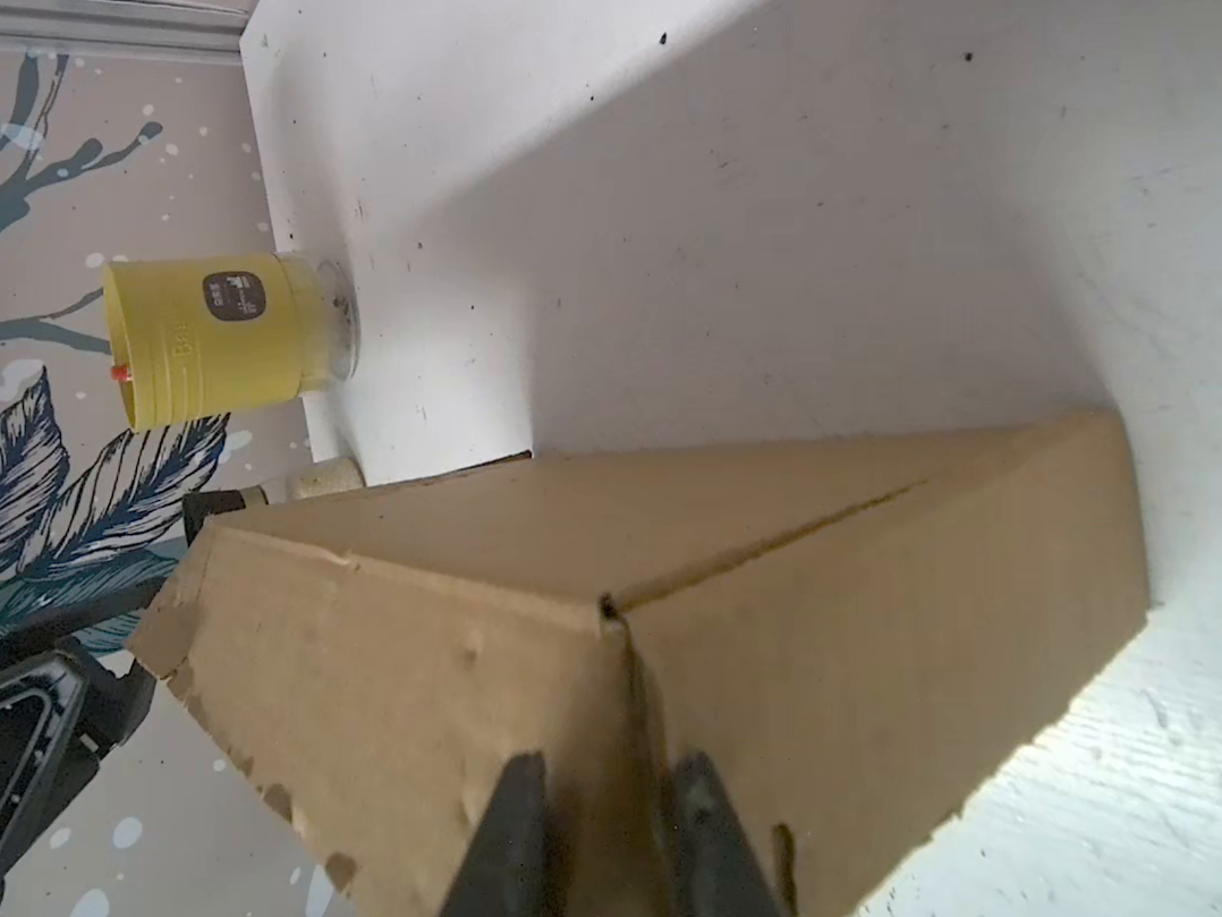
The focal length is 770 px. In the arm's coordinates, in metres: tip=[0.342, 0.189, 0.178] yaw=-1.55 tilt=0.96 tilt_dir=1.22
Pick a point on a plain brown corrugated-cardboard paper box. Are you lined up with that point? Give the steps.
Plain brown corrugated-cardboard paper box: at (858, 605)
Where the gripper would land if lowered straight down: (870, 640)
Offset right in the picture ≈ 0.003 m
Offset up in the picture ≈ 0.009 m
Picture right, in the arm's axes = (cos(yaw), sin(yaw)) = (cos(-1.55), sin(-1.55)) = (0.021, -1.000)
Picture up, in the arm's axes = (-sin(yaw), cos(yaw)) = (1.000, 0.021)
Move = offset right × picture right + offset up × picture up = 0.003 × (0.021, -1.000) + 0.009 × (1.000, 0.021) = (0.009, -0.003) m
Target = tip + move = (0.342, 0.189) + (0.009, -0.003) = (0.351, 0.186) m
Length of the move = √(0.009² + (-0.003)²) = 0.009 m
Lined up (within 0.02 m)? 0.009 < 0.02, so yes
